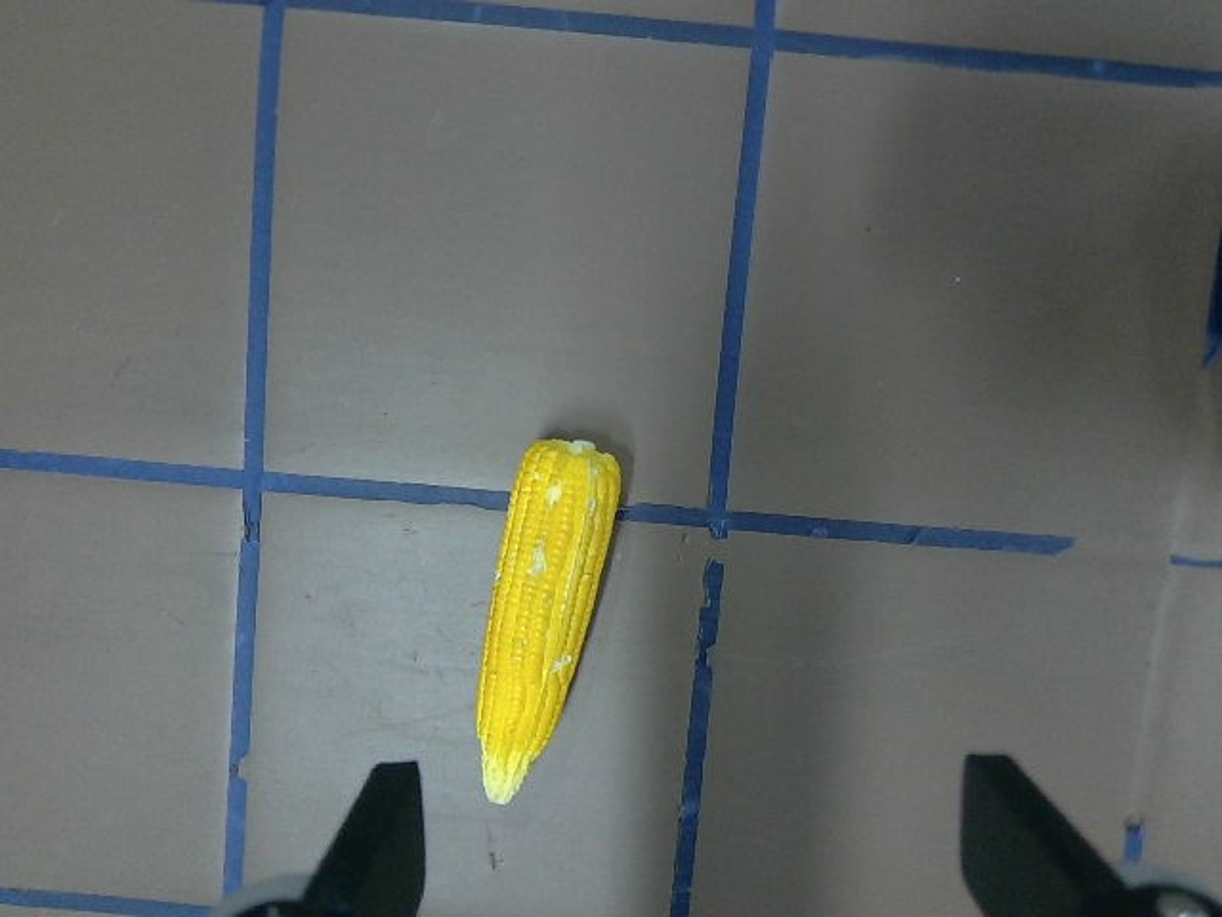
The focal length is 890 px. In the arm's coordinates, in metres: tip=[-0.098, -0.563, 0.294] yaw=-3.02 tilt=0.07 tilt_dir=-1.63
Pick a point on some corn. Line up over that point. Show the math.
Corn: at (566, 491)
Where the gripper would land: (638, 546)
Error right in the image ~ -0.034 m
Error up in the image ~ 0.032 m
Image right, in the arm's axes = (cos(yaw), sin(yaw)) = (cos(-3.02), sin(-3.02)) = (-0.993, -0.121)
Image up, in the arm's axes = (-sin(yaw), cos(yaw)) = (0.121, -0.993)
Move = error right * image right + error up * image up = -0.034 * (-0.993, -0.121) + 0.032 * (0.121, -0.993) = (0.038, -0.028) m
Target = tip + move = (-0.098, -0.563) + (0.038, -0.028) = (-0.060, -0.591) m
Distance to move = sqrt(0.038**2 + (-0.028)**2) = 0.047 m
Lined up before moving (within 0.02 m)? 0.047 >= 0.02, so no
